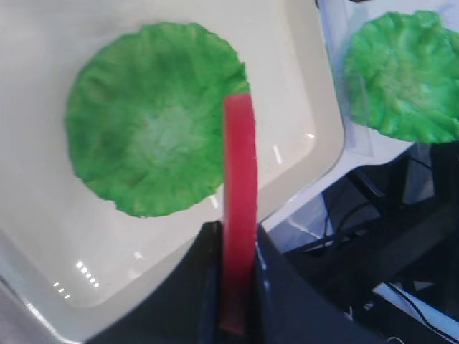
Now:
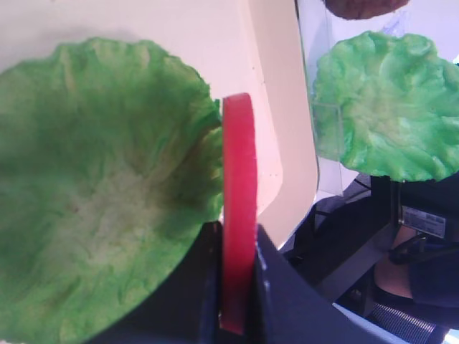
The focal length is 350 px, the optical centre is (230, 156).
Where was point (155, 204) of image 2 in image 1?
[198, 132]
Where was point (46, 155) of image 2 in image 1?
[132, 89]
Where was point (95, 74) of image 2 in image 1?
[159, 42]
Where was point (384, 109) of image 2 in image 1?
[407, 78]
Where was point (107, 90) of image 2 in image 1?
[167, 53]
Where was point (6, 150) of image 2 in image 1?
[111, 84]
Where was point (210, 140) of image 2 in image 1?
[238, 92]
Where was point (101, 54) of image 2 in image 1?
[163, 30]
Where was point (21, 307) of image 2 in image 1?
[115, 179]
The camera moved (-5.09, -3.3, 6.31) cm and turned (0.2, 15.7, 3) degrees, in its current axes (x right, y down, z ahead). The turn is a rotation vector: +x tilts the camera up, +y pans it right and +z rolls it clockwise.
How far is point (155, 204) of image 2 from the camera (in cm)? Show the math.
Same point in image 1: (198, 132)
Lens distortion: small
Without the rotation = (198, 132) rotated by (-0.2, -15.7, -3) degrees = (95, 136)
Shift in y = 136 - 204 = -68 px
Pixels from centre = 136 - 156 = -20 px
Depth = (focal length · move down - pixels from centre · move ahead) / shift = (350 · (-3.3) - (-20) · 6.31) / (-68) = (-1155 - (-126.2)) / (-68) = -1028.8 / (-68) = 15.1 cm
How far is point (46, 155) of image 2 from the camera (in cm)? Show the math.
Same point in image 1: (132, 89)
Lens distortion: small
Without the rotation = (132, 89) rotated by (-0.2, -15.7, -3) degrees = (13, 90)
Shift in y = 90 - 155 = -65 px
Pixels from centre = 90 - 156 = -66 px
Depth = (focal length · move down - pixels from centre · move ahead) / shift = (350 · (-3.3) - (-66) · 6.31) / (-65) = (-1155 - (-416.46)) / (-65) = -738.54 / (-65) = 11.4 cm
